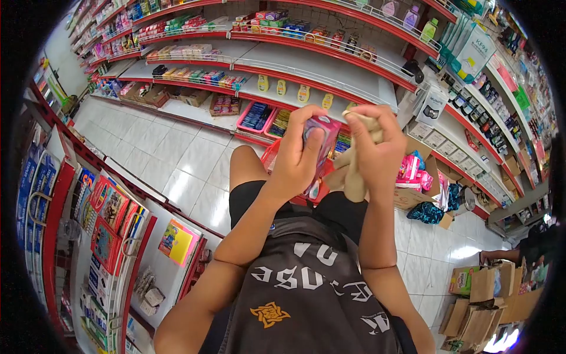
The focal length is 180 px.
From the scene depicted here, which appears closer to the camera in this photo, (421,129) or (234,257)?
(234,257)

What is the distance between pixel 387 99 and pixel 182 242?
1097 millimetres

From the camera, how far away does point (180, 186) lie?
1072 millimetres

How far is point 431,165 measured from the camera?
3.115 ft

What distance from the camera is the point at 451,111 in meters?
0.636

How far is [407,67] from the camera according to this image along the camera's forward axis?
0.533 meters

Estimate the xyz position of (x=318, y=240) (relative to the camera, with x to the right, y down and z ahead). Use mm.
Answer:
(74, 146, 402)

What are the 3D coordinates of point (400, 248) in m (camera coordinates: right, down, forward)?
(0.819, 0.507, 1.048)

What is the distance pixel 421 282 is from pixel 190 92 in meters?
2.387

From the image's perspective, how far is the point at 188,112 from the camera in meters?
1.200

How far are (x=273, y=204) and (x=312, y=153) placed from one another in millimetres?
99

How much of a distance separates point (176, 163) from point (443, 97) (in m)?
1.725

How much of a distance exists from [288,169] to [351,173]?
0.095 meters

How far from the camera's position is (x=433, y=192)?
88.2 cm

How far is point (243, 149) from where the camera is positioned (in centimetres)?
67.9

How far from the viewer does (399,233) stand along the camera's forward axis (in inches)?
43.02

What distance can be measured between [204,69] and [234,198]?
38.21 inches

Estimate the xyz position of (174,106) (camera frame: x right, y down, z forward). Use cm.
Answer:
(-97.0, -61.7, 124.3)

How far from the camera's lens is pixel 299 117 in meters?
0.207
